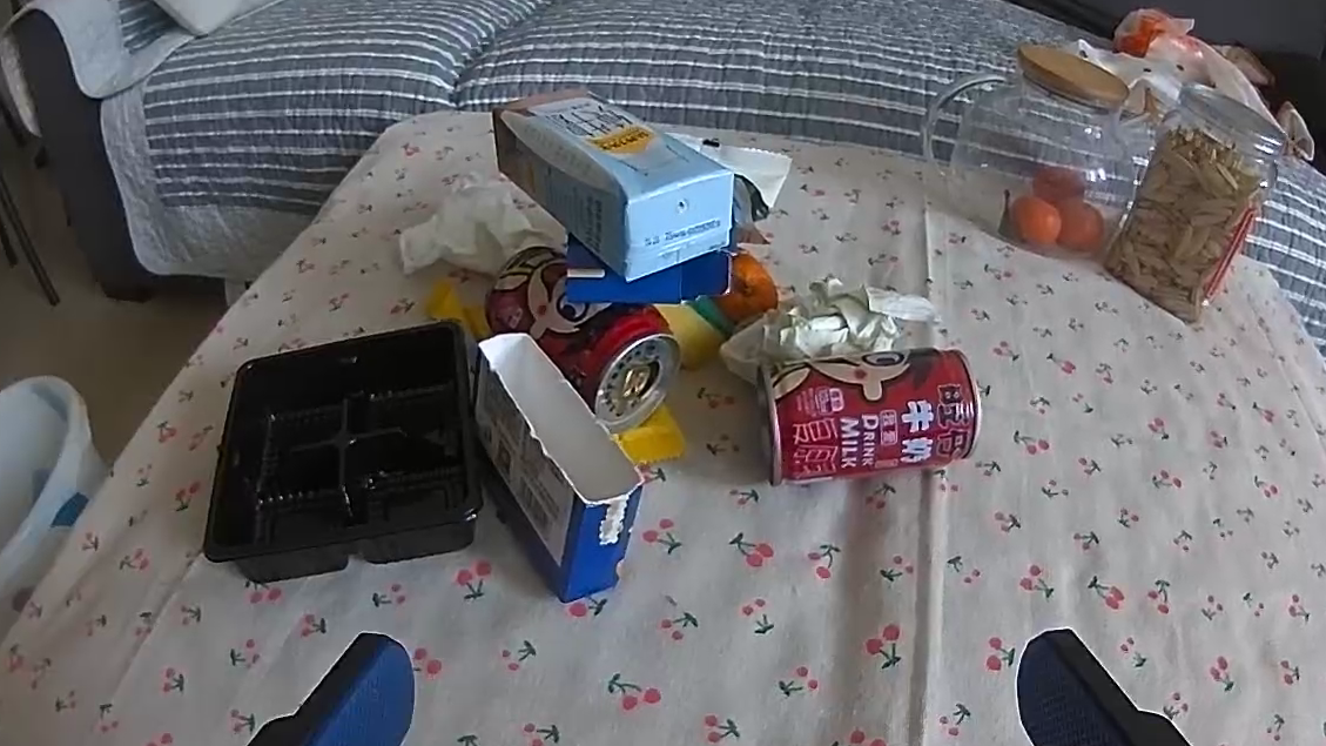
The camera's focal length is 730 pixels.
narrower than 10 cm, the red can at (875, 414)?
yep

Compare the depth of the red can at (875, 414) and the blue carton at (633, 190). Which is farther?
red can

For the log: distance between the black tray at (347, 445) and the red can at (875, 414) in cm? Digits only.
21

